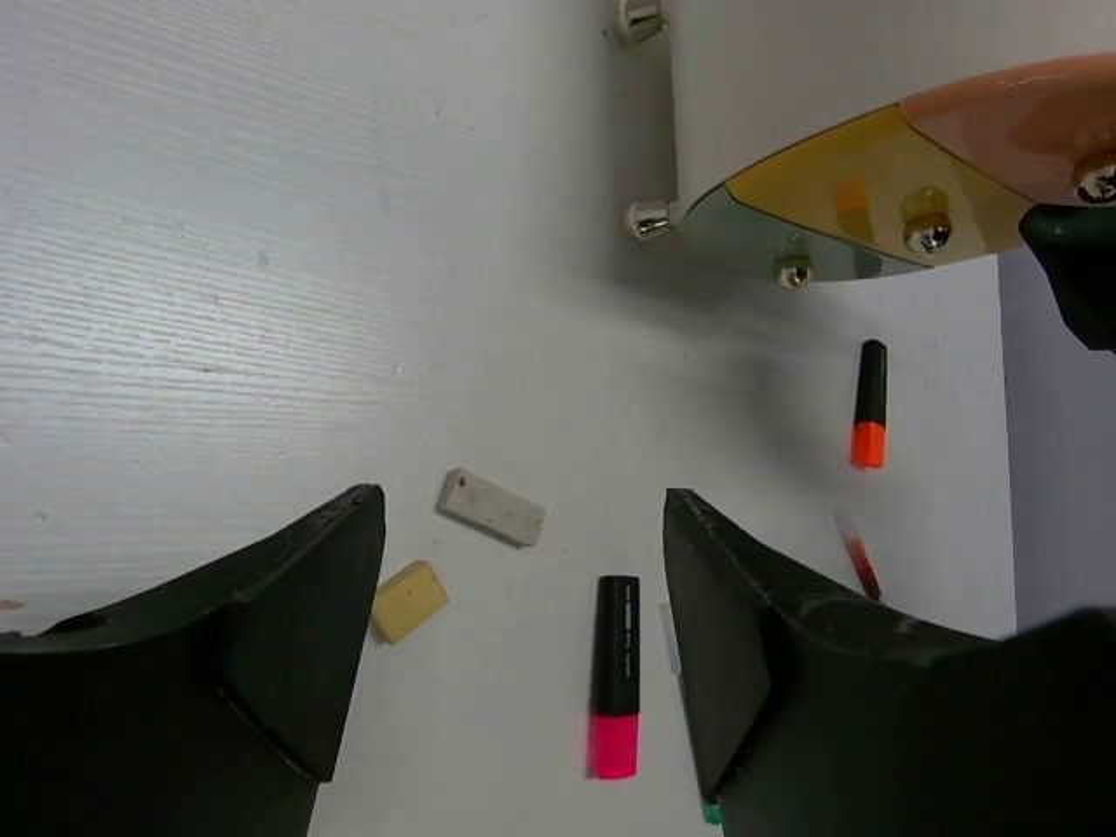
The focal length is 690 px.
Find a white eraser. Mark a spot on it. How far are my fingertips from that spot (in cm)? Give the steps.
Where the fingertips would meet: pixel (520, 502), depth ≈ 14.9 cm
White eraser: pixel (471, 497), depth ≈ 32.3 cm
Forward = object depth - fingertip depth = 32.3 - 14.9 = 17.4 cm
Right of the fingertips ≈ -2.9 cm
Down from the fingertips ≈ 1.7 cm
Total distance = sqrt(forward^2 + right^2 + down^2) = sqrt(17.4^2 + (-2.9)^2 + 1.7^2) = 17.7 cm
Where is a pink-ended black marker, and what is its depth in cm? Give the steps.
Location: (614, 722)
Opposite edges: (612, 779), (619, 576)
Span in pixels = sqrt((619 - 612)^2 + (779 - 576)^2) = 203 px
Real span ≈ 10.4 cm
Depth = focal length * real span / span in pixels = 690 * 10.4 / 203 = 35.3 cm
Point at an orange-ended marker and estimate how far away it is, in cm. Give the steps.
Location: (869, 419)
Opposite edges: (867, 468), (871, 341)
Span in pixels = sqrt((871 - 867)^2 + (468 - 341)^2) = 127 px
Real span ≈ 10.7 cm
Depth = focal length * real span / span in pixels = 690 * 10.7 / 127 = 58.1 cm
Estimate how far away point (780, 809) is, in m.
0.078
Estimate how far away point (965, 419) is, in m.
0.673
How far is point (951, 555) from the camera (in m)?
0.637
